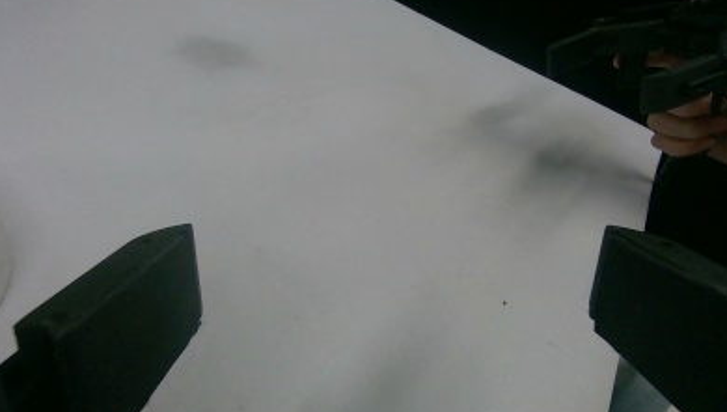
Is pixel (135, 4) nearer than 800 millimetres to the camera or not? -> yes
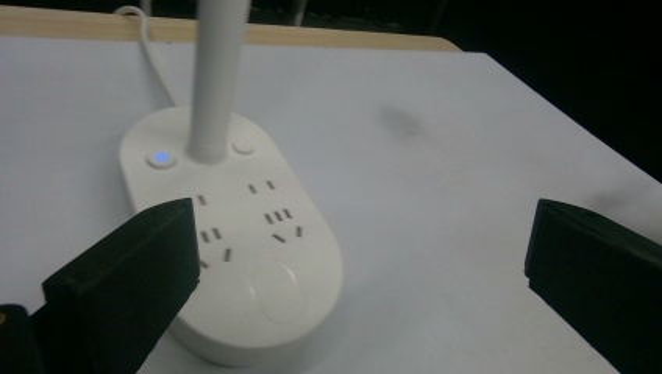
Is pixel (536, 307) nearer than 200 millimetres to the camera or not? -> no
